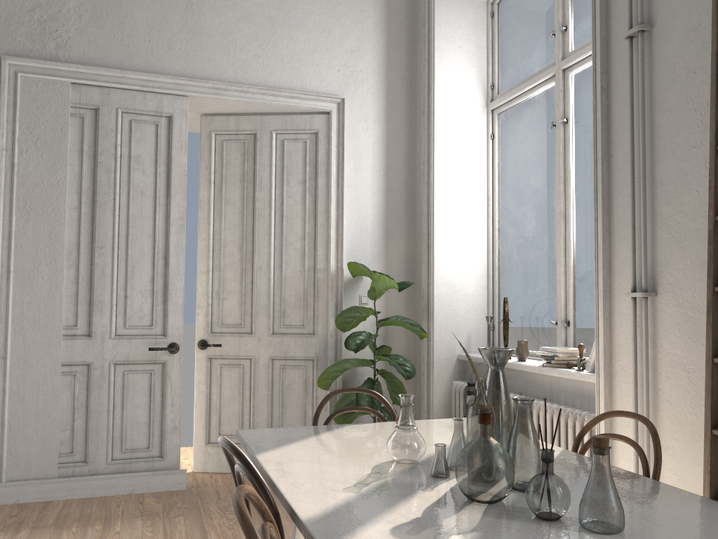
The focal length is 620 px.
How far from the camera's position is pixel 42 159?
4.20 meters

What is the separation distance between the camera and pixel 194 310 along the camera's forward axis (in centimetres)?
4464

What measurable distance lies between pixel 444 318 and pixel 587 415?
166 centimetres

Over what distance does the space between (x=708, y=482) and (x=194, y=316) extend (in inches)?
1751

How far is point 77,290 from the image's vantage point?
168 inches

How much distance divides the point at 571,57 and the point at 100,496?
422 centimetres

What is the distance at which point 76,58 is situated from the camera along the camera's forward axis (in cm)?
429

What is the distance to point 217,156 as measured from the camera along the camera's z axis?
495 centimetres

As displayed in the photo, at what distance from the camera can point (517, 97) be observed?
180 inches

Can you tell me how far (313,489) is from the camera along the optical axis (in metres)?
1.74

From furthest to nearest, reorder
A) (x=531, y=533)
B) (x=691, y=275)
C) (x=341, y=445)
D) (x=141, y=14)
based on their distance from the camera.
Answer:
(x=141, y=14) → (x=691, y=275) → (x=341, y=445) → (x=531, y=533)

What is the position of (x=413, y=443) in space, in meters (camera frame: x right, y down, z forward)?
(0.18, 0.55, 2.01)

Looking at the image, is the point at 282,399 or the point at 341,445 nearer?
the point at 341,445

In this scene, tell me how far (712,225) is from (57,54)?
412 centimetres

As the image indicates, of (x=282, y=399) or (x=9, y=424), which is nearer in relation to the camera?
(x=9, y=424)

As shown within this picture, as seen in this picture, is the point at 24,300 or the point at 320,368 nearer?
the point at 24,300

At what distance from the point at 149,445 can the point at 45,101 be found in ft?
8.08

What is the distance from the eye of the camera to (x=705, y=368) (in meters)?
2.27

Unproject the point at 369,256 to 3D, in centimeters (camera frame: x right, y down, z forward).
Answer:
(9, -15, 492)

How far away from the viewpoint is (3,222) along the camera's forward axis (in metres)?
4.10

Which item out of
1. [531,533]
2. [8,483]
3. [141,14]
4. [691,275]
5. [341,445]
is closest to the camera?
[531,533]

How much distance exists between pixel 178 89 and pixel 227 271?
1.40 m

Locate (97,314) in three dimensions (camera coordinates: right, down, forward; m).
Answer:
(-1.80, 0.27, 4.28)
